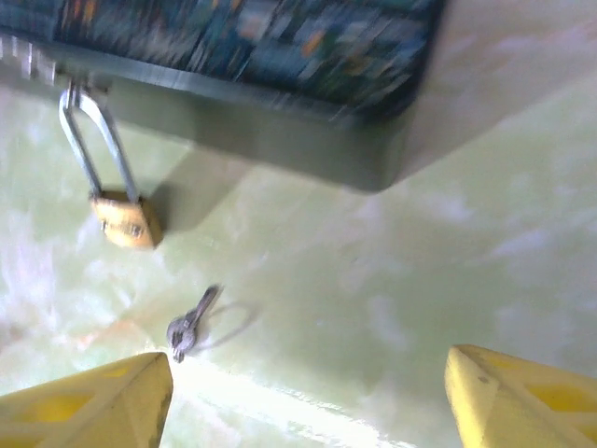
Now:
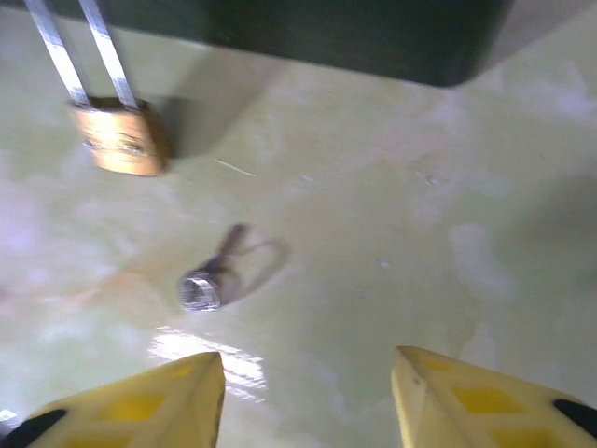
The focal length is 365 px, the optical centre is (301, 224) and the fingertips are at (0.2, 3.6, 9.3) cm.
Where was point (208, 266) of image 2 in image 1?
[187, 317]
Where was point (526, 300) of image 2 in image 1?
[419, 352]
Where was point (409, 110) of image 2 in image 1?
[340, 208]
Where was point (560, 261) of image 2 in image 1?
[442, 325]
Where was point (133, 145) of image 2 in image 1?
[134, 227]
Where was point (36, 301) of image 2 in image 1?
[49, 340]
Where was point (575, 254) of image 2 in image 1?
[452, 320]
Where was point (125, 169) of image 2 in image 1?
[125, 244]
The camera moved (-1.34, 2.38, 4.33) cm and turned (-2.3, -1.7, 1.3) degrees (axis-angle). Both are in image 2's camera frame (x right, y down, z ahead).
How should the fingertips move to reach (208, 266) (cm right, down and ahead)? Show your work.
Same point in image 1: (187, 317)
Lens distortion: small
Without the rotation = (187, 317) rotated by (2.3, 1.7, -1.3) degrees = (202, 303)
Disparity in y = 303 - 266 = 37 px
Pixels from centre = 303 - 224 = 79 px
Depth = (focal length × move down - pixels from centre × move ahead) / disparity = (365 × 2.38 - 79 × 4.33) / 37 = (868.7 - 342.07) / 37 = 526.63 / 37 = 14.2 cm
Right of the camera = (x - centre x) × depth / focal length = (208 - 301) × 14.2 / 365 = -3.6 cm
Down from the camera = (y - centre y) × depth / focal length = (266 - 224) × 14.2 / 365 = 1.6 cm
Offset = (right, down, depth) - fingertips = (-3.6, 1.6, 14.2) - (0.2, 3.6, 9.3) = (-3.8, -2.0, 4.9) cm
Between the fingers? no
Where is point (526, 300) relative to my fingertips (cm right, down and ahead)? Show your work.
Same point in image 1: (419, 352)
Lens distortion: small
Without the rotation = (419, 352) rotated by (2.3, 1.7, -1.3) degrees = (432, 334)
Disparity in x = 432 - 526 = -94 px
Pixels from centre = 432 - 301 = 131 px
Depth = (focal length × move right - pixels from centre × move ahead) / disparity = (365 × (-1.34) - 131 × 4.33) / (-94) = (-489.1 - 567.23) / (-94) = -1056.33 / (-94) = 11.2 cm
Right of the camera = (x - centre x) × depth / focal length = (526 - 301) × 11.2 / 365 = 6.9 cm
Down from the camera = (y - centre y) × depth / focal length = (300 - 224) × 11.2 / 365 = 2.3 cm
Offset = (right, down, depth) - fingertips = (6.9, 2.3, 11.2) - (0.2, 3.6, 9.3) = (6.7, -1.3, 1.9) cm
Between the fingers? no
